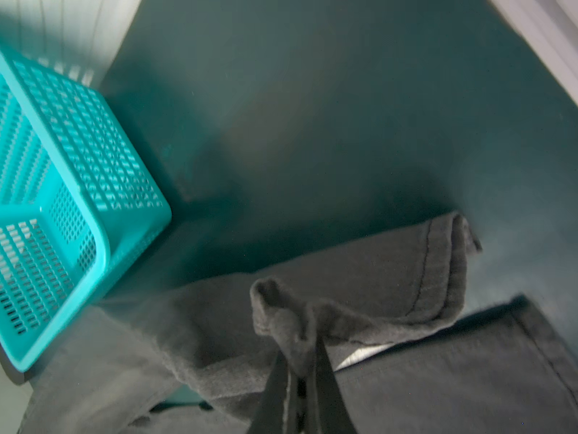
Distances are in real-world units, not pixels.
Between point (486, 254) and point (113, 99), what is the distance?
444mm

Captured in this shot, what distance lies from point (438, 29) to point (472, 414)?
293mm

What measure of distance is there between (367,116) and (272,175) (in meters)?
0.101

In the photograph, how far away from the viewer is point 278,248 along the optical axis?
0.851 feet

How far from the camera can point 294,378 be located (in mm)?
79

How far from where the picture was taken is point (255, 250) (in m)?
0.273

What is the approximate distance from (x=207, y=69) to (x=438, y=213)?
0.257 meters

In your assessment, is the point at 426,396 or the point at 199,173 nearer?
the point at 426,396

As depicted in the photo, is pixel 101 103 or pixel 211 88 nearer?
pixel 211 88

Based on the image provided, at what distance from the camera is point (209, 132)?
269 millimetres

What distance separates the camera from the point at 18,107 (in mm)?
304

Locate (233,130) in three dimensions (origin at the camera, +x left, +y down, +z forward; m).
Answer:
(0.059, -0.086, 0.256)

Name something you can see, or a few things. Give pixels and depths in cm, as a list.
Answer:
- teal plastic basket (36, 187): 41.6 cm

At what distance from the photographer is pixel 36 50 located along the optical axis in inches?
10.86

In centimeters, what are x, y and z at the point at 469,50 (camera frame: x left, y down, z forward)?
(-12.5, -10.7, 16.5)

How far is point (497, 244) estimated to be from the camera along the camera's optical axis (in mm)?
181

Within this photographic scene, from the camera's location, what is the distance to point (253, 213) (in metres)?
0.265

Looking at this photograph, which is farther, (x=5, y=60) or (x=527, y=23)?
(x=5, y=60)
